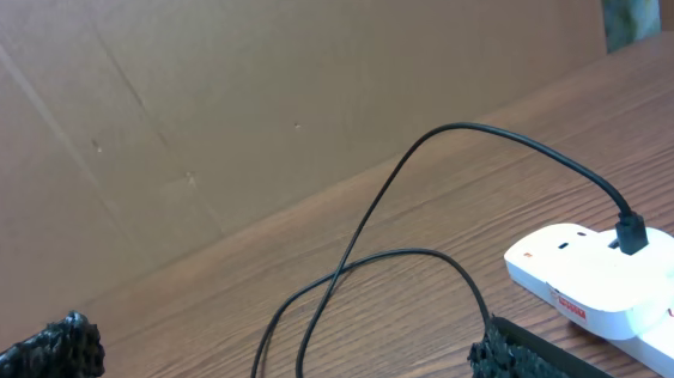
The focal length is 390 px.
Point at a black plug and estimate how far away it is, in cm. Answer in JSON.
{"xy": [631, 230], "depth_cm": 22.3}
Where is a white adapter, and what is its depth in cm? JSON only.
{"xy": [613, 290], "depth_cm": 21.5}
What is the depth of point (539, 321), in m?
0.28
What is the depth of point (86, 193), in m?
0.63
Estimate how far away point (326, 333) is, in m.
0.36
